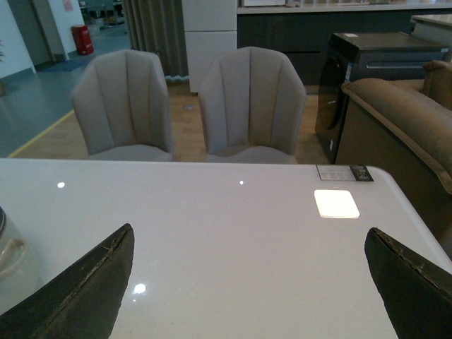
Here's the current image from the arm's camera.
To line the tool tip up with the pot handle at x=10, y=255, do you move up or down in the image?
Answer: down
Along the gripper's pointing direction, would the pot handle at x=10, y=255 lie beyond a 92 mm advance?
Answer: yes
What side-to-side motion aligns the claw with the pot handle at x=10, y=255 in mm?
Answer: left 307 mm
